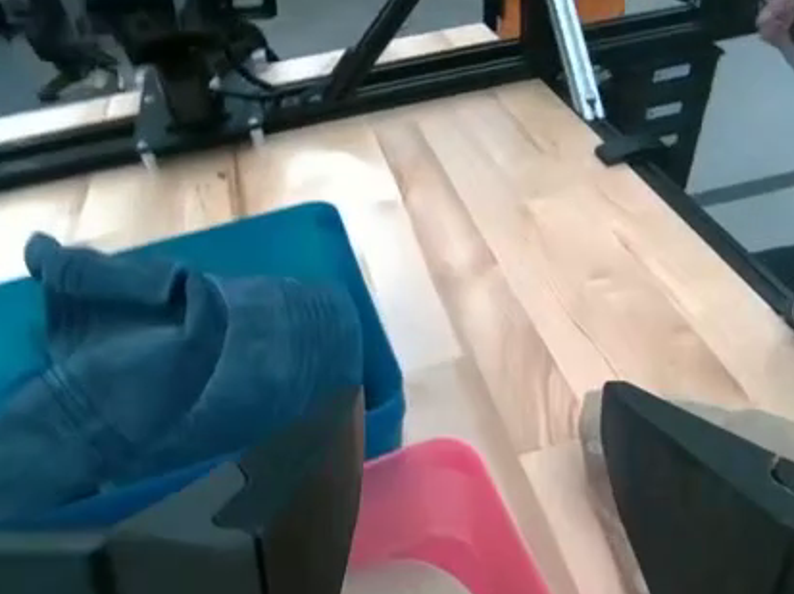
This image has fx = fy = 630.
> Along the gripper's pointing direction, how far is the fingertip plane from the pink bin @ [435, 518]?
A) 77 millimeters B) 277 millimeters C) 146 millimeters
C
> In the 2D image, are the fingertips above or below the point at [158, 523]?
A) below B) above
B
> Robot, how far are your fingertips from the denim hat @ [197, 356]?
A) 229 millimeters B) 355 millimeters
A
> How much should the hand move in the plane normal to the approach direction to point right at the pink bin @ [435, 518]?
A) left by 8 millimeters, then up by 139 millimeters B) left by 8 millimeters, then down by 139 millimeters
B
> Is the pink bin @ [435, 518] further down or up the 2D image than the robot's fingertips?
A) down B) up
A
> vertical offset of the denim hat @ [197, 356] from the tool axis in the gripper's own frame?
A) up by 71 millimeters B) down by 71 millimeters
B
